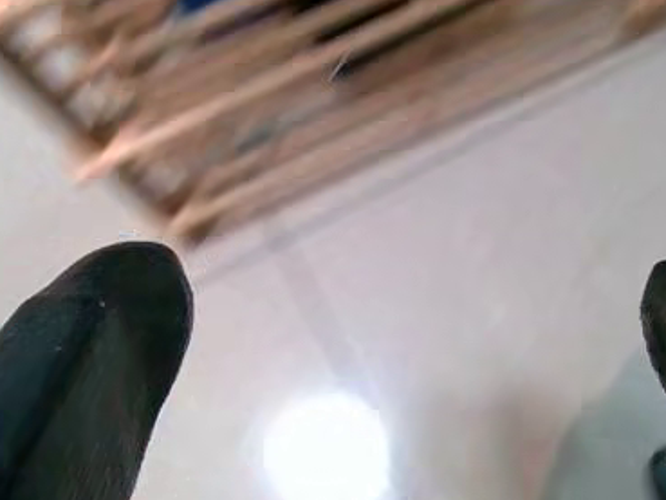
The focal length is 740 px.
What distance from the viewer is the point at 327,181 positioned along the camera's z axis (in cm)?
80.0

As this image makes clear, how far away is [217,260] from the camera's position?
0.79 meters

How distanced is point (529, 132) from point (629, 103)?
0.12 meters

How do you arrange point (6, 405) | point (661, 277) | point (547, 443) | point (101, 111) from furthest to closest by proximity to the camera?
point (547, 443) > point (101, 111) > point (661, 277) > point (6, 405)

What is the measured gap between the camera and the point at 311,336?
2.482ft

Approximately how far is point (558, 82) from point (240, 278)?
41.5cm

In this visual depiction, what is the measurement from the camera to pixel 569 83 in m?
0.81

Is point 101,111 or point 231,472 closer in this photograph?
point 101,111

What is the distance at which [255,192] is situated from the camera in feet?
2.65

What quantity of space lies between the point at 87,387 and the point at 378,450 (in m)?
0.68

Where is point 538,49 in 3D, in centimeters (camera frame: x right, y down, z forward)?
(23.6, -22.9, 82.5)

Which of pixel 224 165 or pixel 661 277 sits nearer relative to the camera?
pixel 661 277

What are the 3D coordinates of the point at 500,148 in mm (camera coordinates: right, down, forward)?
(184, -110, 797)

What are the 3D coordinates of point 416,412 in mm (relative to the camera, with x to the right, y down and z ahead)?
(81, 157, 723)

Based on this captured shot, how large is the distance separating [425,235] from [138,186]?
11.54 inches

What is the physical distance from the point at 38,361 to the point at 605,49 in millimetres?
861

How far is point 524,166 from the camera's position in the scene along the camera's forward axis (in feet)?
2.60

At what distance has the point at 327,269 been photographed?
0.77 m

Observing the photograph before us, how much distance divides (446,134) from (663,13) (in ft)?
0.98

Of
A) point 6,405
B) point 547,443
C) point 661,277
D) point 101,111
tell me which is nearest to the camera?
point 6,405

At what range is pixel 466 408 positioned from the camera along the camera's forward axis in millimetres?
718

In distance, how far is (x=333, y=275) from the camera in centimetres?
77.0

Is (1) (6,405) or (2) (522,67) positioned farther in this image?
(2) (522,67)
